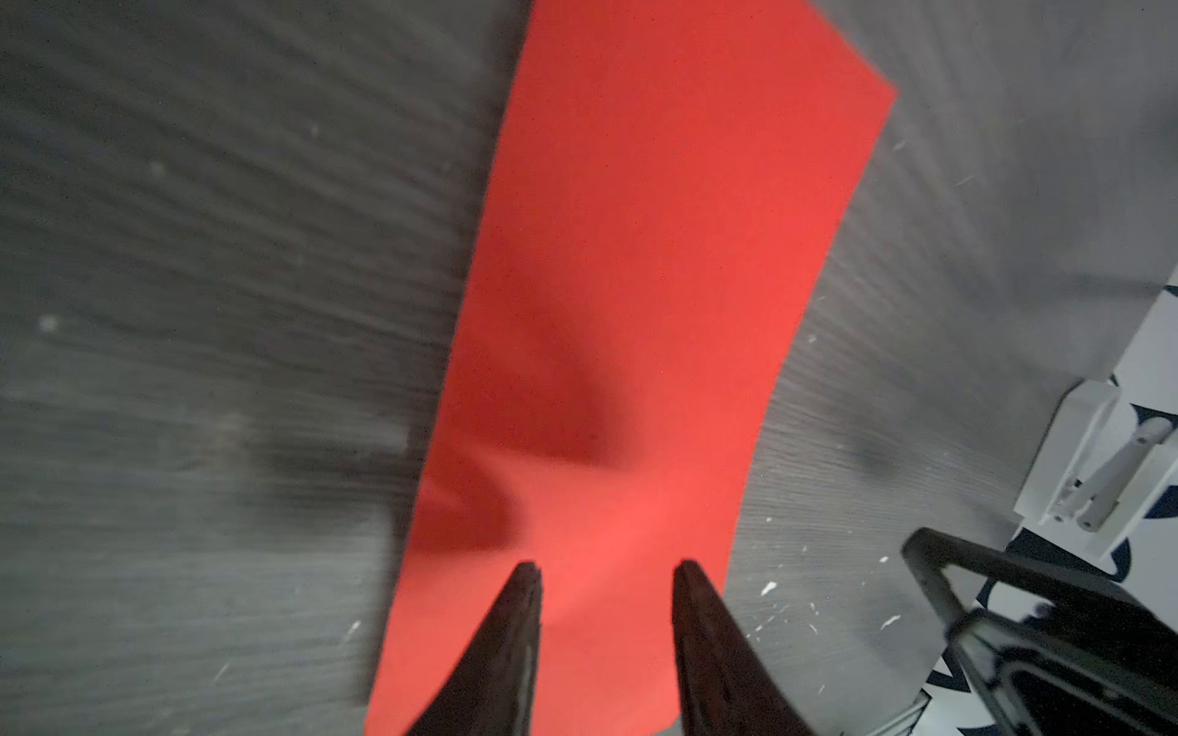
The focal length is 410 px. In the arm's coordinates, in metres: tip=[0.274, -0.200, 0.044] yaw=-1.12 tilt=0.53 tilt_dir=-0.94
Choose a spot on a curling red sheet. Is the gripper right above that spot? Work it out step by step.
Curling red sheet: at (693, 121)
Where the gripper would land: (549, 515)
Gap right in the picture: about 0.038 m
Gap up in the picture: about 0.094 m
Picture right, in the arm's axes = (cos(yaw), sin(yaw)) = (cos(-1.12), sin(-1.12)) = (0.436, -0.900)
Picture up, in the arm's axes = (-sin(yaw), cos(yaw)) = (0.900, 0.436)
Move = gap right * picture right + gap up * picture up = 0.038 * (0.436, -0.900) + 0.094 * (0.900, 0.436) = (0.101, 0.007) m
Goal = tip + move = (0.274, -0.200) + (0.101, 0.007) = (0.375, -0.193) m
Length of the move = sqrt(0.101^2 + 0.007^2) = 0.101 m
Lined up (within 0.02 m)? 0.101 >= 0.02, so no
